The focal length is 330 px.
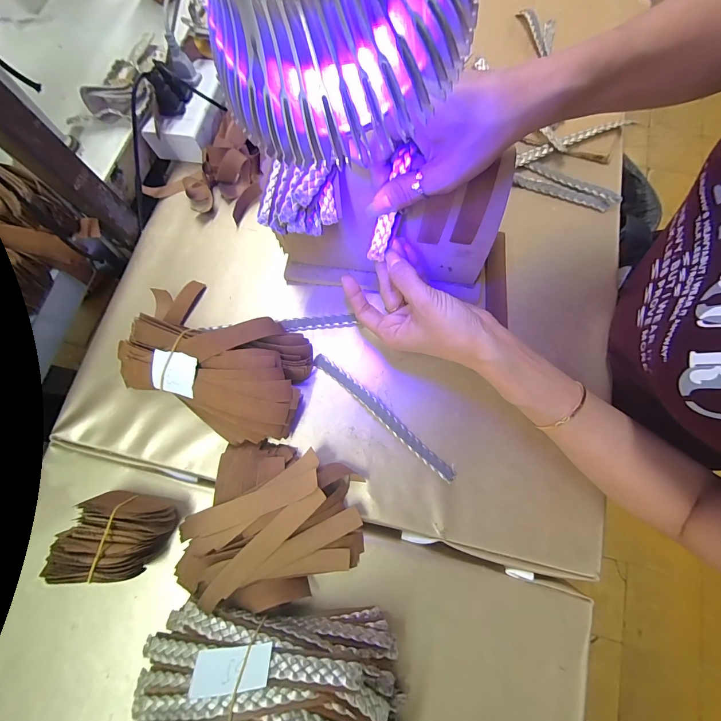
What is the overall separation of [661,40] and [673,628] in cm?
122.9

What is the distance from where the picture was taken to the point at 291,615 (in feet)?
0.90

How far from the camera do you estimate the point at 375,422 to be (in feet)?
1.05

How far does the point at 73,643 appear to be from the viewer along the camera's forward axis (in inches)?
11.00

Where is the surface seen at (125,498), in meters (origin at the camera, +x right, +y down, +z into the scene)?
(-0.207, 0.122, 0.288)

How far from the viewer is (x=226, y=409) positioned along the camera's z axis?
28.9cm

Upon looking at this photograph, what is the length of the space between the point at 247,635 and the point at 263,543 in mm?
59

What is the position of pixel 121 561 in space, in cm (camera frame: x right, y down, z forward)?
(-19.0, 15.9, 26.0)

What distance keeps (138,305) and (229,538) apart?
256 millimetres

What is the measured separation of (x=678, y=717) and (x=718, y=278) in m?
1.21

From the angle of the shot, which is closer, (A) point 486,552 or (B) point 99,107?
(A) point 486,552

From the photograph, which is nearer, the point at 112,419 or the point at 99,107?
the point at 112,419

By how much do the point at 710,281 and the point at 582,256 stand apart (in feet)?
0.61

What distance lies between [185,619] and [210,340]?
0.22 meters

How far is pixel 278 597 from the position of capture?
0.859 ft

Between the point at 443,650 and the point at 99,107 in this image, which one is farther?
the point at 99,107

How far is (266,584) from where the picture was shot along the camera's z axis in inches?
10.44

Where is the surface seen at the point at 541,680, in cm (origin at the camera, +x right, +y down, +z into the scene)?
(15.0, 26.5, 27.1)

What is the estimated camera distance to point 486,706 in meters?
0.27

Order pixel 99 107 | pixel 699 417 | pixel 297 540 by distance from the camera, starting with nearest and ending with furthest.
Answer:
pixel 699 417 → pixel 297 540 → pixel 99 107

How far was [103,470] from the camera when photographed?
1.031ft

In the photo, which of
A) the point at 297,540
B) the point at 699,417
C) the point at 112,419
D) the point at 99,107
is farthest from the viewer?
the point at 99,107

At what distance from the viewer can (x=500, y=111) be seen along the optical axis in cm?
19.4
